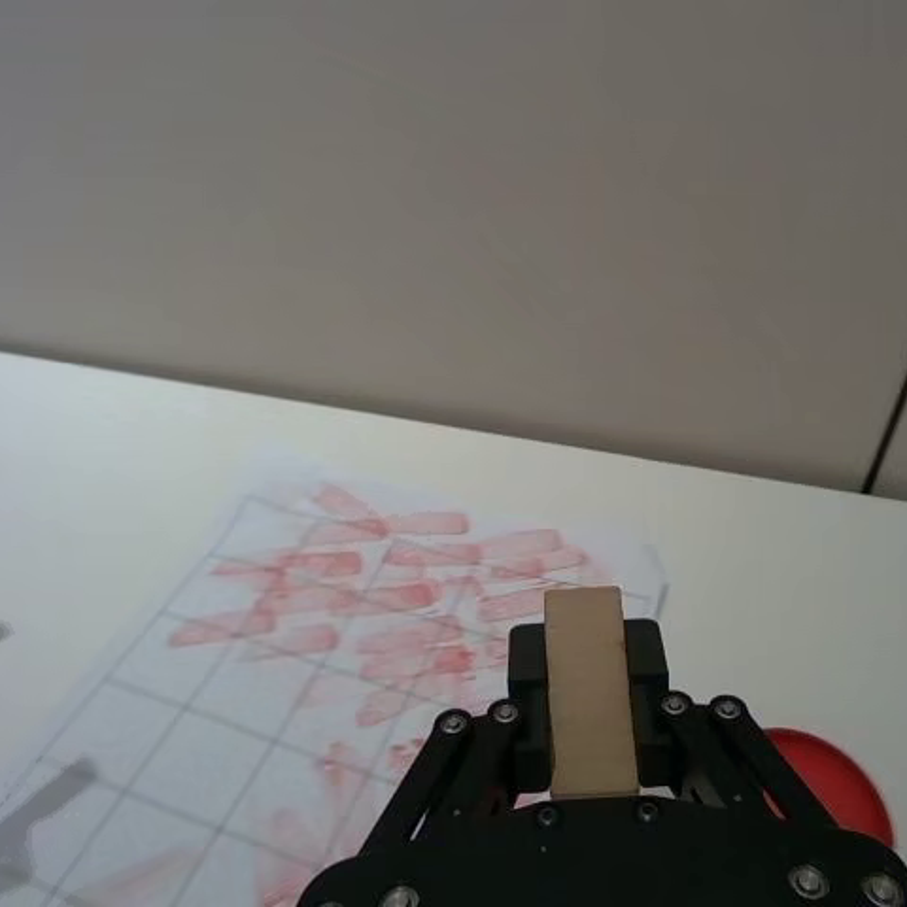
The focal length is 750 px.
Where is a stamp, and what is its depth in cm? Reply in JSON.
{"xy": [586, 690], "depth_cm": 15.5}
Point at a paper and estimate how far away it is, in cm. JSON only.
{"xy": [320, 643], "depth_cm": 30.2}
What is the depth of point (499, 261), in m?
0.323
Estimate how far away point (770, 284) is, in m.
0.297
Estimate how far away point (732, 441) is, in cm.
35.8
